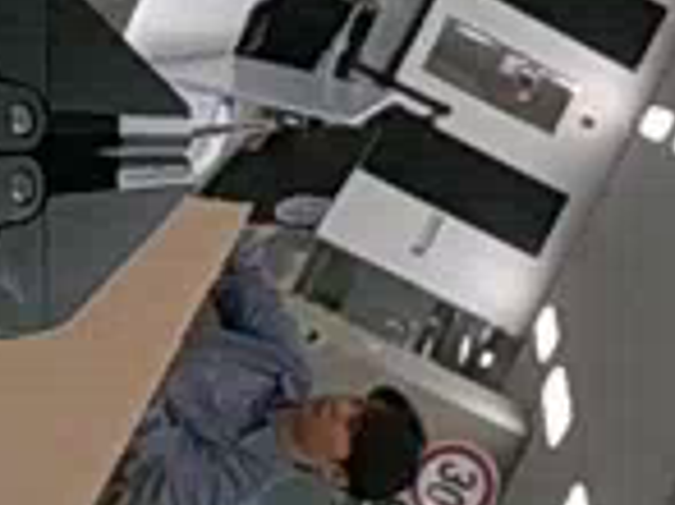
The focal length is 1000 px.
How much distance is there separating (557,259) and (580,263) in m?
0.70

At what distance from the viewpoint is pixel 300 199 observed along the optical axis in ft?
5.35

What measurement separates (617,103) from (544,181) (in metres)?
1.06

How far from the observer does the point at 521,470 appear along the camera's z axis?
7.67m

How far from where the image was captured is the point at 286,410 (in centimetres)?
203.4

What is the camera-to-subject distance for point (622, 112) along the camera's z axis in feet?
30.52

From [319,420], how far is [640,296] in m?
5.05

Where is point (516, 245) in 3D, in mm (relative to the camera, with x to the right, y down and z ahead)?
(1769, -56, 9817)

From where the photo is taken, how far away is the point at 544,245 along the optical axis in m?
9.75

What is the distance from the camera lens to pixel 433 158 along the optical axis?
985.5 cm

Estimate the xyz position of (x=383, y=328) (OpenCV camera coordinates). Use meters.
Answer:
(0.495, 0.752, 10.246)

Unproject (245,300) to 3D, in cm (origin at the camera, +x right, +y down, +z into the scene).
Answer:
(-17.1, 9.4, 213.8)

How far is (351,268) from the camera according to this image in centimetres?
1023.4

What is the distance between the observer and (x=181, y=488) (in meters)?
1.96

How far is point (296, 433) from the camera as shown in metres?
2.00
